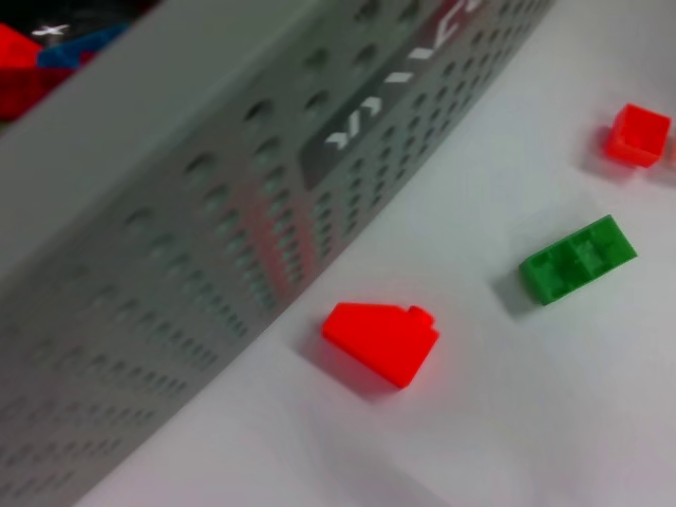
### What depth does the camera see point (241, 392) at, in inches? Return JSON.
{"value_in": 8.1}

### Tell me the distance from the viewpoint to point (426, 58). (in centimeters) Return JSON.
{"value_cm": 12.3}

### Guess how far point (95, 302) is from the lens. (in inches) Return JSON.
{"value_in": 3.5}

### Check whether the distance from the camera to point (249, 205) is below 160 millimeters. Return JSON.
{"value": true}

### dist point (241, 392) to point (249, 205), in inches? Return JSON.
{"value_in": 4.4}

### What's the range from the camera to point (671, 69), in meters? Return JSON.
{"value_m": 0.235}

